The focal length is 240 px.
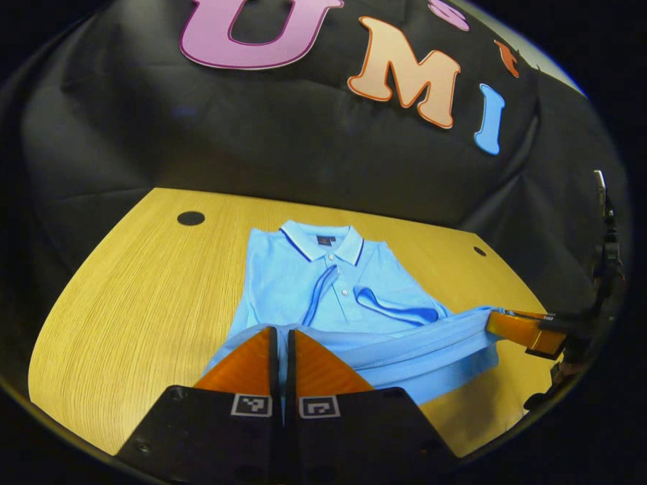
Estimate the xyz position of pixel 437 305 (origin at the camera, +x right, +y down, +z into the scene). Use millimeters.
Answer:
(181, 109, 320)

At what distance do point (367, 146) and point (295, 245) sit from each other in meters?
0.307

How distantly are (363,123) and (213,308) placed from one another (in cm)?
47.8

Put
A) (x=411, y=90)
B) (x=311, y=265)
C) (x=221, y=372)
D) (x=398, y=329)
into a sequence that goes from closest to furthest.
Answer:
(x=221, y=372), (x=398, y=329), (x=311, y=265), (x=411, y=90)

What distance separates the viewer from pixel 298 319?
0.250 metres

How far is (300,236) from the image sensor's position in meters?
0.377

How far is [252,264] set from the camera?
0.988 feet

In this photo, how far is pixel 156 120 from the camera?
0.316 m

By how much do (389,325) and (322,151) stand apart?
1.301 ft

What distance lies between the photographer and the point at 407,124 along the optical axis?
453 millimetres

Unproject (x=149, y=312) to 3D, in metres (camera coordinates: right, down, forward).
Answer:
(-0.180, 0.087, 0.185)

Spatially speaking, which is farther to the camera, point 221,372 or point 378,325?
point 378,325

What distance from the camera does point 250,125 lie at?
0.390 meters

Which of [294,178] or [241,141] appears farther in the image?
[294,178]

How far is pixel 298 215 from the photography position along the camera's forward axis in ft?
1.551

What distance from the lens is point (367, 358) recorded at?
152mm

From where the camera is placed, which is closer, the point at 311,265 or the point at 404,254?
the point at 311,265

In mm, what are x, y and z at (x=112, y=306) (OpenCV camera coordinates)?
(-226, 82, 165)

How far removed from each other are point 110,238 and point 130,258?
0.070 meters

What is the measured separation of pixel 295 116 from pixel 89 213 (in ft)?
1.789

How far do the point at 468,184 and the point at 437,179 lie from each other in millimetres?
141

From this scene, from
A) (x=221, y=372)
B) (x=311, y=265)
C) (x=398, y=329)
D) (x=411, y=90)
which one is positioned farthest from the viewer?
(x=411, y=90)

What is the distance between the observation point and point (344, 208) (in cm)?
55.9
